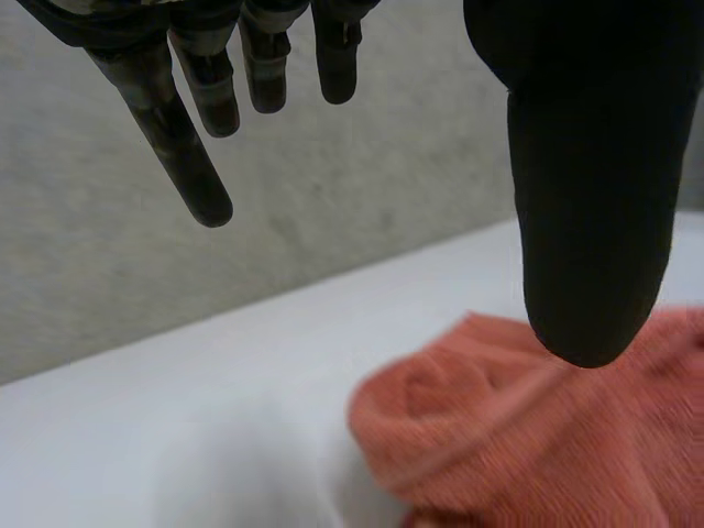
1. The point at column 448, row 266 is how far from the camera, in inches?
About 26.6 inches from the camera.
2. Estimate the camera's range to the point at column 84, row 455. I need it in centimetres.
Approximately 38.3 centimetres.
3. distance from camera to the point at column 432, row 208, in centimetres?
Depth: 78.9 centimetres.
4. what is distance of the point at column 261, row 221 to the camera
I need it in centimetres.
It's roughly 65.9 centimetres from the lens.
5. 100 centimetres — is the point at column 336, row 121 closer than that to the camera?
Yes
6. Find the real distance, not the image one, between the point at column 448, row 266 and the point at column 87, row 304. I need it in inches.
The distance is about 20.5 inches.
